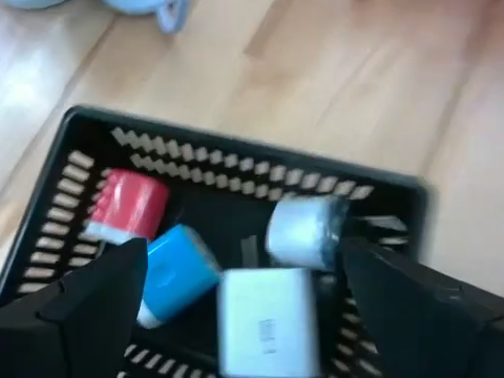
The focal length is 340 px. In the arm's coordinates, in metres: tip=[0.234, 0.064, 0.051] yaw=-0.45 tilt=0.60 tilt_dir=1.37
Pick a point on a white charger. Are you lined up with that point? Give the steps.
White charger: pixel (268, 324)
Spot straight below the gripper: (260, 258)
Error right in the picture: about 0.004 m
Error up in the picture: about -0.028 m
Picture right, in the arm's axes = (cos(yaw), sin(yaw)) = (cos(-0.45), sin(-0.45)) = (0.900, -0.435)
Picture up, in the arm's axes = (-sin(yaw), cos(yaw)) = (0.435, 0.900)
Move = error right * picture right + error up * picture up = 0.004 * (0.900, -0.435) + (-0.028) * (0.435, 0.900) = (-0.009, -0.027) m
Target = tip + move = (0.234, 0.064) + (-0.009, -0.027) = (0.225, 0.037) m
Length of the move = sqrt((-0.009)^2 + (-0.027)^2) = 0.028 m
Lined up (within 0.02 m)? 0.028 >= 0.02, so no
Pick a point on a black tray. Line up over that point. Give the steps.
Black tray: pixel (228, 176)
Spot straight below the gripper: (260, 258)
Error right in the picture: about -0.014 m
Error up in the picture: about 0.038 m
Picture right, in the arm's axes = (cos(yaw), sin(yaw)) = (cos(-0.45), sin(-0.45)) = (0.900, -0.435)
Picture up, in the arm's axes = (-sin(yaw), cos(yaw)) = (0.435, 0.900)
Move = error right * picture right + error up * picture up = -0.014 * (0.900, -0.435) + 0.038 * (0.435, 0.900) = (0.004, 0.040) m
Target = tip + move = (0.234, 0.064) + (0.004, 0.040) = (0.238, 0.104) m
Length of the move = sqrt(0.004^2 + 0.040^2) = 0.040 m
Lined up before the move (within 0.02 m)? 0.040 >= 0.02, so no
